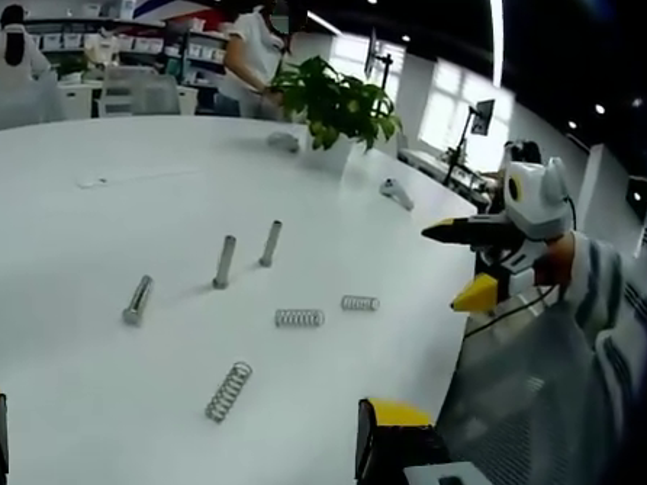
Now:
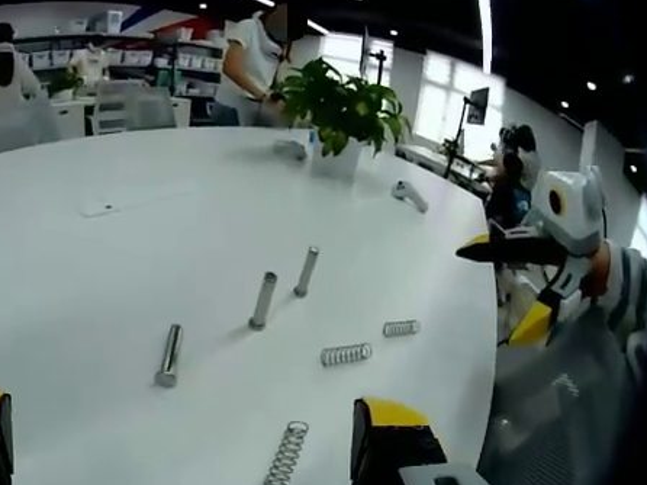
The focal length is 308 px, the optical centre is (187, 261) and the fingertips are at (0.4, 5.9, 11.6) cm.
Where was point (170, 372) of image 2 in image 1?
[136, 311]
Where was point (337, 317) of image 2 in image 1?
[299, 288]
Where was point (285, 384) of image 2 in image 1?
[237, 334]
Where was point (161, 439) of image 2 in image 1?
[121, 364]
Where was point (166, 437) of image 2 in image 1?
[125, 364]
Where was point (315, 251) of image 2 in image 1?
[280, 221]
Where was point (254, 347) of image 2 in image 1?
[215, 302]
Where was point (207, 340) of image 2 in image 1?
[174, 291]
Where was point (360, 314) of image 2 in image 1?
[322, 288]
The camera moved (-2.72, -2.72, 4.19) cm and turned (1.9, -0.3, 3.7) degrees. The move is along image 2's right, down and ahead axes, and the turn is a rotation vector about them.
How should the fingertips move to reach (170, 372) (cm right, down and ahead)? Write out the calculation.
In image 1: (136, 311)
Lens distortion: too large to triangulate
Depth by eye ≈ 22.0 cm
Right of the camera ≈ -1.3 cm
Down from the camera ≈ 8.4 cm
Offset = (right, down, depth) - fingertips = (-1.3, 8.4, 22.0) - (0.4, 5.9, 11.6) = (-1.7, 2.5, 10.4) cm
Between the fingers? no
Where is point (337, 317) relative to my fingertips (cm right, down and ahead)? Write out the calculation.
In image 1: (299, 288)
Lens distortion: too large to triangulate
Depth by eye ≈ 29.9 cm
Right of the camera ≈ 16.1 cm
Down from the camera ≈ 6.0 cm
Offset = (right, down, depth) - fingertips = (16.1, 6.0, 29.9) - (0.4, 5.9, 11.6) = (15.7, 0.1, 18.3) cm
Between the fingers? no
